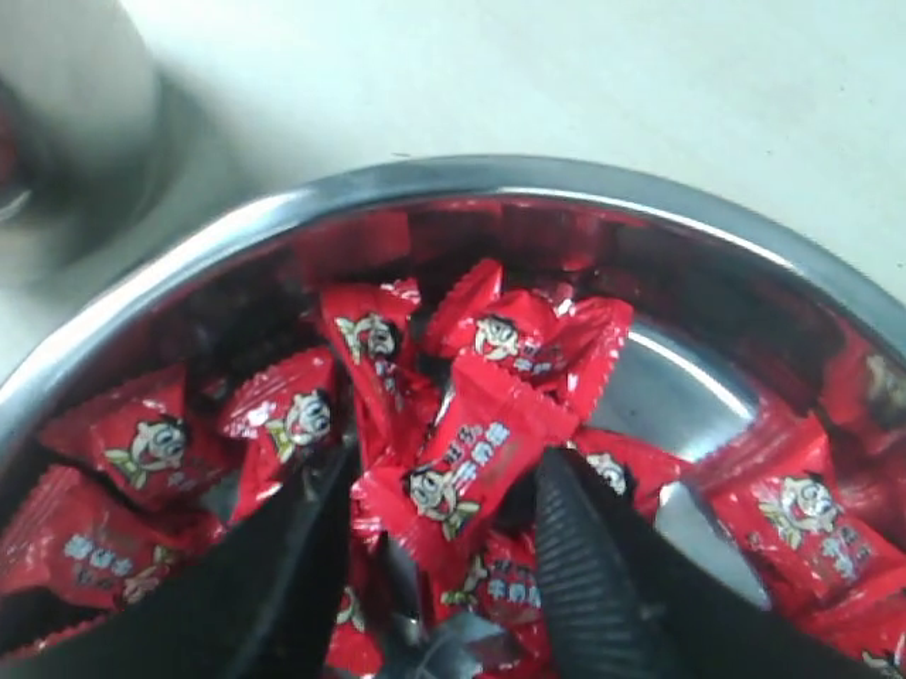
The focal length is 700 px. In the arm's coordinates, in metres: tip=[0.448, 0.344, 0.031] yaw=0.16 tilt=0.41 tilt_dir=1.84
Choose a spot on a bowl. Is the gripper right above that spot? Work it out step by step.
Bowl: at (753, 318)
Going straight down, the gripper lands at: (451, 468)
Error right in the picture ≈ 0.062 m
Error up in the picture ≈ 0.033 m
Picture right, in the arm's axes = (cos(yaw), sin(yaw)) = (cos(0.16), sin(0.16)) = (0.987, 0.159)
Picture up, in the arm's axes = (-sin(yaw), cos(yaw)) = (-0.159, 0.987)
Move = error right × picture right + error up × picture up = 0.062 × (0.987, 0.159) + 0.033 × (-0.159, 0.987) = (0.056, 0.042) m
Target = tip + move = (0.448, 0.344) + (0.056, 0.042) = (0.504, 0.386) m
Distance to move = √(0.056² + 0.042²) = 0.070 m
Lined up (within 0.02 m)? 0.070 ≥ 0.02, so no
